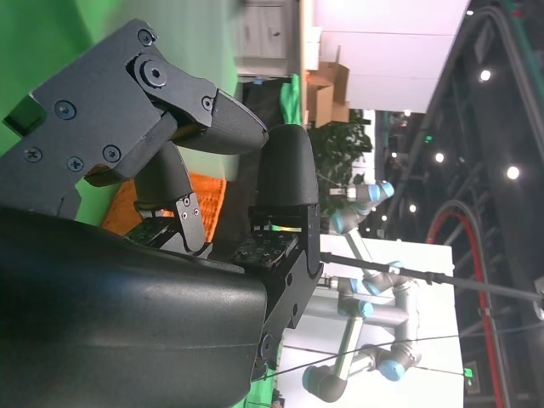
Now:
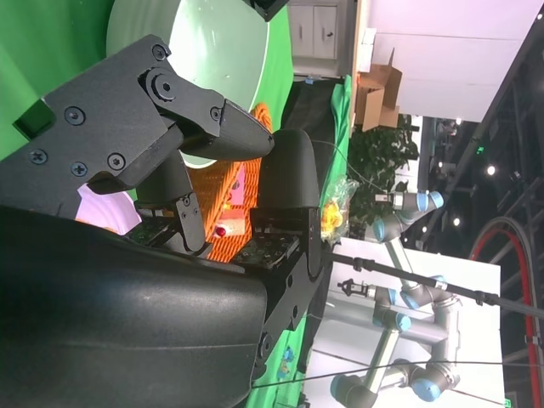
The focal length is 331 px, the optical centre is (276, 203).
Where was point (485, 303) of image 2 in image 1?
[435, 282]
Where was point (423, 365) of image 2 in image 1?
[388, 347]
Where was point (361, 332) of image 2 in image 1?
[327, 323]
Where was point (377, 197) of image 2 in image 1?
[332, 191]
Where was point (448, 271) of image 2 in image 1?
[404, 256]
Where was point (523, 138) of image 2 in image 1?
[464, 126]
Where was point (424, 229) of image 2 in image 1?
[384, 217]
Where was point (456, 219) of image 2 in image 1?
[412, 206]
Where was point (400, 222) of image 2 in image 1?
[357, 213]
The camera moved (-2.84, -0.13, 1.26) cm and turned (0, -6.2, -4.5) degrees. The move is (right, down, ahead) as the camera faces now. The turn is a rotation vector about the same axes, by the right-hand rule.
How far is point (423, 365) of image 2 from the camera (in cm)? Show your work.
Same point in image 1: (388, 347)
Lens distortion: small
Corrected for the turn = (388, 347) rotated by (0, 6.2, 4.5) degrees = (417, 363)
Parallax in x = 417 - 423 = -6 px, too small to triangulate
Estimated depth ~ 146.4 cm
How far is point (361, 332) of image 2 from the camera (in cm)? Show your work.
Same point in image 1: (327, 323)
Lens distortion: small
Corrected for the turn = (327, 323) rotated by (0, 6.2, 4.5) degrees = (355, 331)
Parallax in x = 355 - 361 = -6 px, too small to triangulate
Estimated depth ~ 174.4 cm
